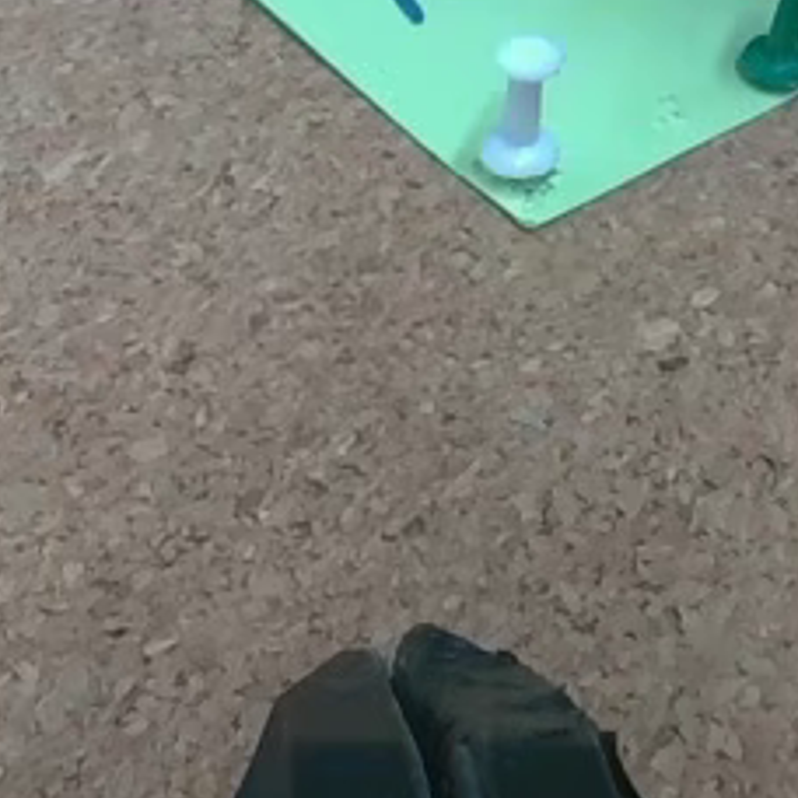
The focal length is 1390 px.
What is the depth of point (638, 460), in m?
0.121
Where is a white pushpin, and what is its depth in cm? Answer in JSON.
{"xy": [523, 148], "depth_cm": 14.0}
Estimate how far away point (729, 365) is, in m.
0.128
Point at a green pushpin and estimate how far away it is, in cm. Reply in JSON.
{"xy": [771, 61], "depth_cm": 14.9}
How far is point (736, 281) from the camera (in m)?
0.134
